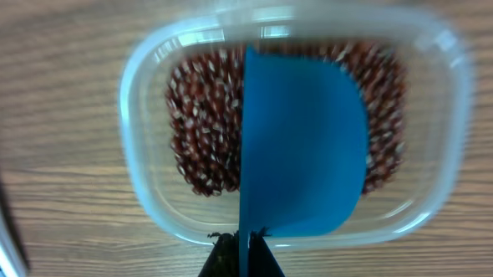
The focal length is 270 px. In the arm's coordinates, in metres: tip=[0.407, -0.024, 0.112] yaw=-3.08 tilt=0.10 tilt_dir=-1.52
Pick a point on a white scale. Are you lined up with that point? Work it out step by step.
White scale: pixel (4, 267)
Where the gripper would land: (249, 146)
Error right in the image ≈ -0.205 m
Error up in the image ≈ -0.103 m
Image right, in the arm's axes = (cos(yaw), sin(yaw)) = (cos(-3.08), sin(-3.08)) = (-0.998, -0.062)
Image up, in the arm's axes = (-sin(yaw), cos(yaw)) = (0.062, -0.998)
Move = error right × image right + error up × image up = -0.205 × (-0.998, -0.062) + (-0.103) × (0.062, -0.998) = (0.198, 0.116) m
New position = tip + move = (0.407, -0.024) + (0.198, 0.116) = (0.605, 0.092) m
Length of the move = √(0.198² + 0.116²) = 0.229 m
Lined up (within 0.02 m)? 0.229 ≥ 0.02, so no
